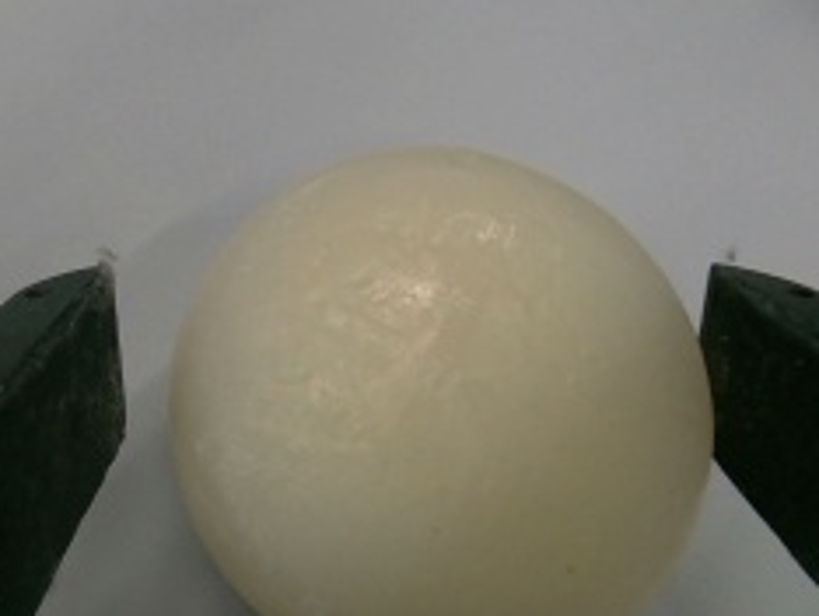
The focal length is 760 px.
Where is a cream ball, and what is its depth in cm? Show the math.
Location: (439, 397)
Edges: (198, 298), (683, 541)
Size in pixels = sqrt((683 - 198)^2 + (541 - 298)^2) = 542 px
True size: about 6.3 cm
Distance from the camera = focal length * true size / size in pixels = 760 * 6.3 / 542 = 8.8 cm
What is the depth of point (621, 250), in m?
0.094
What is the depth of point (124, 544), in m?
0.109
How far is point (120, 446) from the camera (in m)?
0.115
